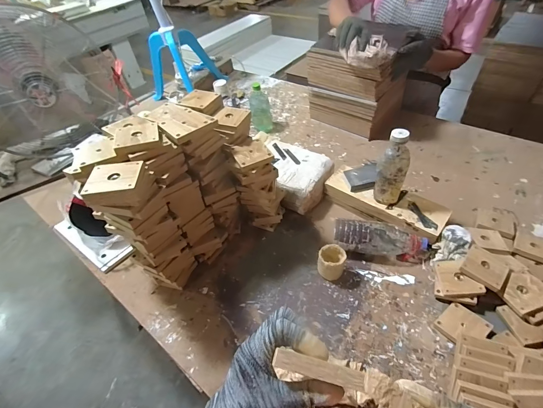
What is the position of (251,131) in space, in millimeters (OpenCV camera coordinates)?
(-87, -313, 1200)

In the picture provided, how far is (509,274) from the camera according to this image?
2.053 feet

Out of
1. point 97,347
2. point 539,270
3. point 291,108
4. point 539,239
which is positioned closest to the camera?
point 539,270

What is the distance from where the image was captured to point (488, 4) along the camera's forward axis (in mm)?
963

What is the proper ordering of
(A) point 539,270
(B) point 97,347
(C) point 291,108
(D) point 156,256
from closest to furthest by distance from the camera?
(D) point 156,256, (A) point 539,270, (C) point 291,108, (B) point 97,347

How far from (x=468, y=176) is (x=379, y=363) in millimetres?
695

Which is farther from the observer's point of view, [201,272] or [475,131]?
[475,131]

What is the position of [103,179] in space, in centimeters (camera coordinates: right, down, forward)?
(-27.8, -4.1, 46.2)

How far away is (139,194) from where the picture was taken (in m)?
0.471

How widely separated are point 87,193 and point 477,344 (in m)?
0.760

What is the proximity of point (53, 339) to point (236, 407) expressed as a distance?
175.0cm

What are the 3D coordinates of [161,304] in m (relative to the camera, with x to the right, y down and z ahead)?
(-0.271, 0.248, 0.690)

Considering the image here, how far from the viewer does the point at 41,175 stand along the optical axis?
3.444 ft

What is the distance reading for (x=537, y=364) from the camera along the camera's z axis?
19.48 inches

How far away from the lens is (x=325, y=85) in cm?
104.4

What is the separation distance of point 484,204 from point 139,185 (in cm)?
94.4

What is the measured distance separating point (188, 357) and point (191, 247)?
0.241 m

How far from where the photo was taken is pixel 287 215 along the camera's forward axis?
885 millimetres

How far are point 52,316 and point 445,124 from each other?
2161mm

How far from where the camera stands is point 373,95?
942 mm

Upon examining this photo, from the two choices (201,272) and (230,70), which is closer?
(201,272)

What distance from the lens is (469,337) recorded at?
0.555m

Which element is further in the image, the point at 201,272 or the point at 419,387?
the point at 201,272
